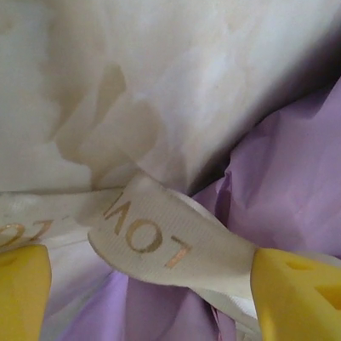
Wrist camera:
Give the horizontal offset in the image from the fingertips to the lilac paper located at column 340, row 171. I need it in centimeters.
right: 6.5 centimeters

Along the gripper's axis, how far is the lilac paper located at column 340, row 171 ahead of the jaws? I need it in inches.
1.1 inches

